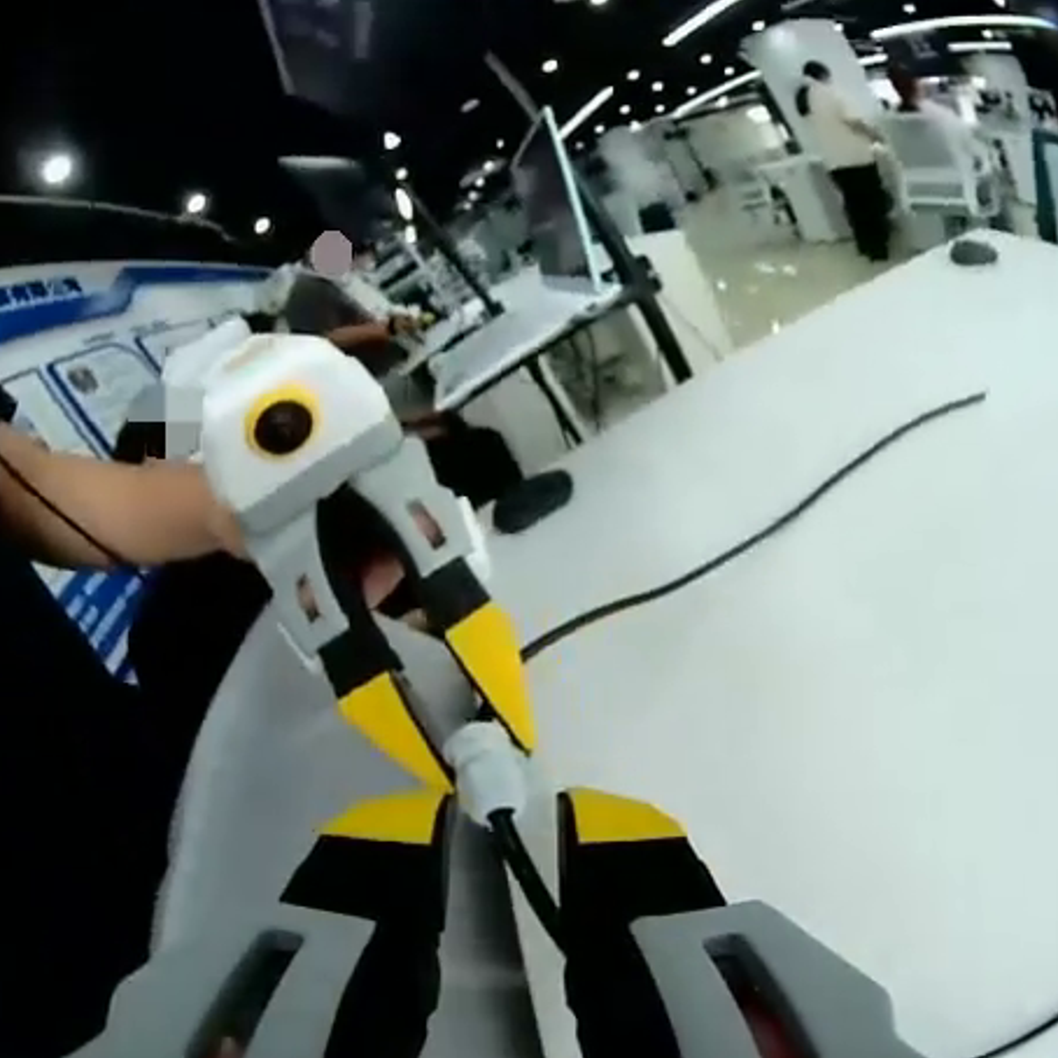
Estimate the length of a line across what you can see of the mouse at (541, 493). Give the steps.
Physical size ≈ 9.6 cm
Endpoints: (495, 525), (568, 476)
Size in the image = sqrt((568 - 495)^2 + (525 - 476)^2) = 88 px
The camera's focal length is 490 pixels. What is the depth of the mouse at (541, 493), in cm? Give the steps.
Depth = focal length * physical size / size in the image = 490 * 9.6 / 88 = 53.5 cm
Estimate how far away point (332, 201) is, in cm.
104.7
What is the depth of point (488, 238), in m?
4.302
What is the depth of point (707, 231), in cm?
384.8
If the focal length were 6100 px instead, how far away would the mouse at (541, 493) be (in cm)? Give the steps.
Depth = focal length * physical size / size in the image = 6100 * 9.6 / 88 = 665.5 cm
